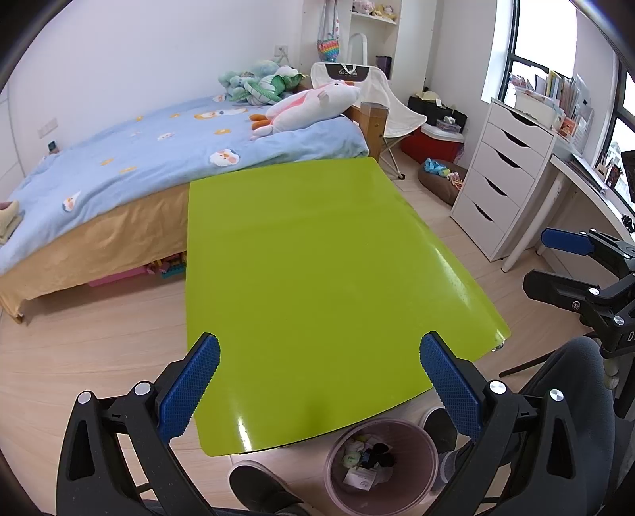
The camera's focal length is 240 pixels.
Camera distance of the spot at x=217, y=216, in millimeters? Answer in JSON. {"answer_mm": 444}
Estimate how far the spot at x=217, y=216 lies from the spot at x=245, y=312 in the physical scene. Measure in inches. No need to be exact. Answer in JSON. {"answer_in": 9}
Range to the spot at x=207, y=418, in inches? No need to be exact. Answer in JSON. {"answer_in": 9}
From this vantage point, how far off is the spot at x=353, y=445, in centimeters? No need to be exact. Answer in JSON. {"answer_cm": 45}
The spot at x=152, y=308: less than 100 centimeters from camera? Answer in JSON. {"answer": true}
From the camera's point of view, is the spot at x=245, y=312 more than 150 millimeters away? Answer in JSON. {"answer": true}
